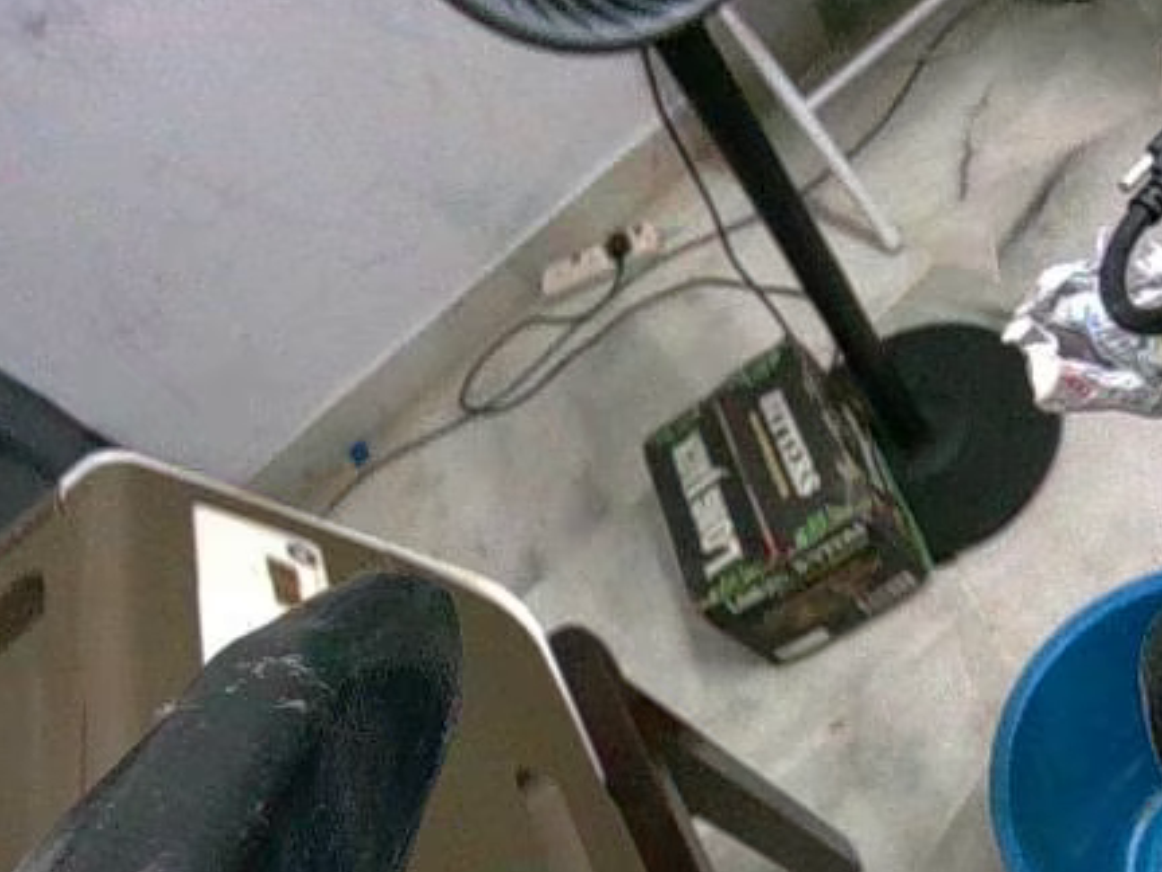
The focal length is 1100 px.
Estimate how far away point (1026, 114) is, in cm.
124.3
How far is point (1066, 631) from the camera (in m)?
0.678
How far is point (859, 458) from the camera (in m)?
0.966
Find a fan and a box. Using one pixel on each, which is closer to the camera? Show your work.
Fan: pixel (964, 434), depth ≈ 105.2 cm
Box: pixel (789, 523), depth ≈ 93.8 cm
Depths: 93.8 < 105.2
Closer: box
